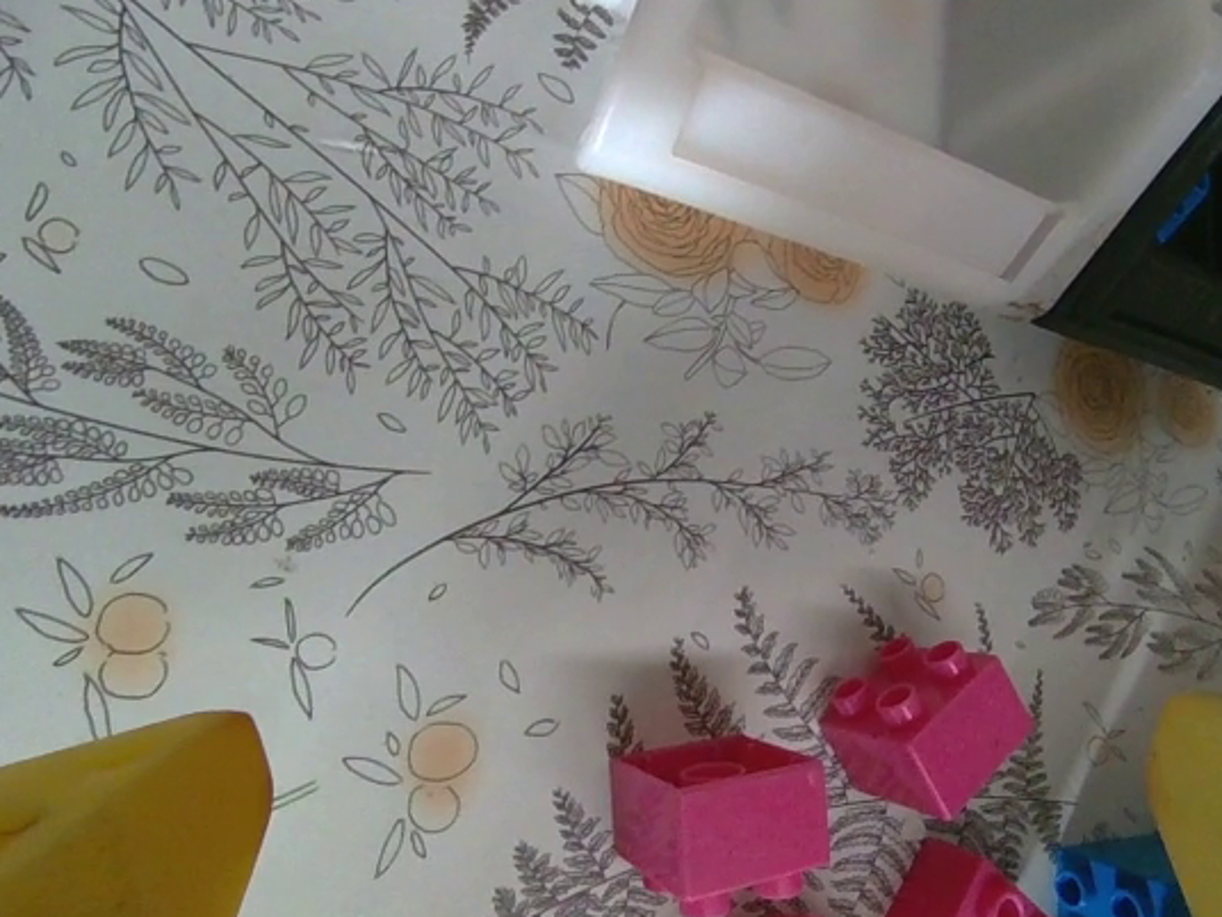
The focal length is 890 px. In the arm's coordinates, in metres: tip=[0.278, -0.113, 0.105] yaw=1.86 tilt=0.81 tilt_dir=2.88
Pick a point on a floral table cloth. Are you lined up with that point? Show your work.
Floral table cloth: at (425, 445)
Spot straight below the gripper: (479, 688)
Error right in the picture ≈ -0.013 m
Error up in the picture ≈ 0.047 m
Picture right, in the arm's axes = (cos(yaw), sin(yaw)) = (cos(1.86), sin(1.86)) = (-0.285, 0.958)
Picture up, in the arm's axes = (-sin(yaw), cos(yaw)) = (-0.958, -0.285)
Move = error right · picture right + error up · picture up = -0.013 · (-0.285, 0.958) + 0.047 · (-0.958, -0.285) = (-0.041, -0.026) m
New position = tip + move = (0.278, -0.113) + (-0.041, -0.026) = (0.237, -0.139) m
Distance to move = √((-0.041)² + (-0.026)²) = 0.049 m
Lined up (within 0.02 m)? 0.049 ≥ 0.02, so no
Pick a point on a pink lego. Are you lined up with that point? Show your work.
Pink lego: at (922, 731)
Spot straight below the gripper: (479, 688)
Error right in the picture ≈ 0.083 m
Error up in the picture ≈ -0.010 m
Picture right, in the arm's axes = (cos(yaw), sin(yaw)) = (cos(1.86), sin(1.86)) = (-0.285, 0.958)
Picture up, in the arm's axes = (-sin(yaw), cos(yaw)) = (-0.958, -0.285)
Move = error right · picture right + error up · picture up = 0.083 · (-0.285, 0.958) + (-0.010) · (-0.958, -0.285) = (-0.014, 0.082) m
New position = tip + move = (0.278, -0.113) + (-0.014, 0.082) = (0.264, -0.031) m
Distance to move = √((-0.014)² + 0.082²) = 0.083 m
Lined up (within 0.02 m)? 0.083 ≥ 0.02, so no
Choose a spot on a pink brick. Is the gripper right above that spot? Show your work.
Pink brick: at (958, 913)
Spot straight below the gripper: (479, 688)
Error right in the picture ≈ 0.103 m
Error up in the picture ≈ -0.051 m
Picture right, in the arm's axes = (cos(yaw), sin(yaw)) = (cos(1.86), sin(1.86)) = (-0.285, 0.958)
Picture up, in the arm's axes = (-sin(yaw), cos(yaw)) = (-0.958, -0.285)
Move = error right · picture right + error up · picture up = 0.103 · (-0.285, 0.958) + (-0.051) · (-0.958, -0.285) = (0.020, 0.113) m
New position = tip + move = (0.278, -0.113) + (0.020, 0.113) = (0.298, 0.000) m
Distance to move = √(0.020² + 0.113²) = 0.115 m
Lined up (within 0.02 m)? 0.115 ≥ 0.02, so no
